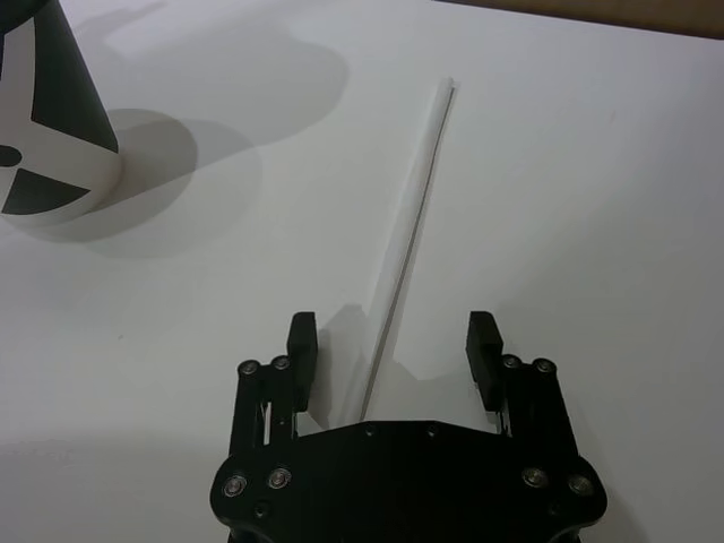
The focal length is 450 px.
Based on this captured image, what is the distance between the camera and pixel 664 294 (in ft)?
0.64

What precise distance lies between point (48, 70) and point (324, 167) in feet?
0.39

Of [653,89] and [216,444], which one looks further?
[653,89]

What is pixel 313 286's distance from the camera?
195mm

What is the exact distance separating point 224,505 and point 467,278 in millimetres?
134

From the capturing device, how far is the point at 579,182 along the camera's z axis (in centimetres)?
22.9

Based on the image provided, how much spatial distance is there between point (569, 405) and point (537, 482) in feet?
0.25

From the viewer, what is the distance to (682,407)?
0.552 feet

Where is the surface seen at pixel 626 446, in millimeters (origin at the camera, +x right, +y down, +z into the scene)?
(96, 64, 161)

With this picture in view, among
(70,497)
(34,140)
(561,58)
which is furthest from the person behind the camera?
(561,58)

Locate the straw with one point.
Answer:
(410, 233)

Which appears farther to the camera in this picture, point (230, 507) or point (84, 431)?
point (84, 431)

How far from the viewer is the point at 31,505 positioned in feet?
0.49

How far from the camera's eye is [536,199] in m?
0.22

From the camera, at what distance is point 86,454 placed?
0.517 feet

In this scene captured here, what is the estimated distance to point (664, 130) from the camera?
250 mm

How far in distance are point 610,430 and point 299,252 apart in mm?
145

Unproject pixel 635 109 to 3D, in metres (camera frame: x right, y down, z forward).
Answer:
(0.160, -0.096, 0.259)
